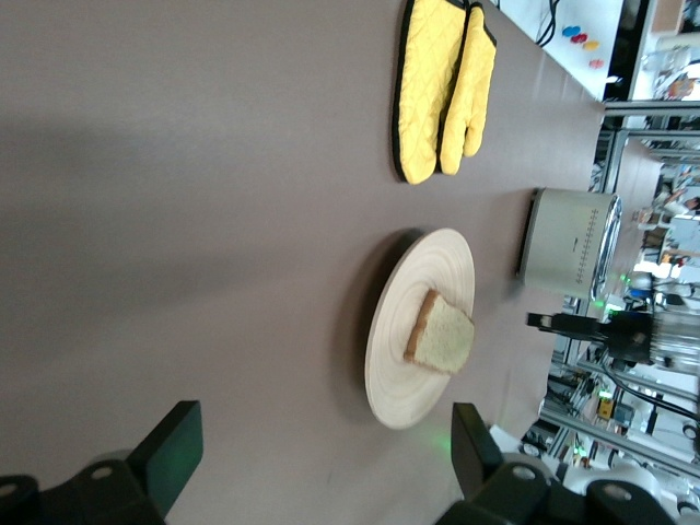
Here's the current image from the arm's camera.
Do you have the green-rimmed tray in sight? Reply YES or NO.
NO.
How far off is the plate from whoever took this picture? A rough figure will do. Don't use digits.
Sixty-four centimetres.
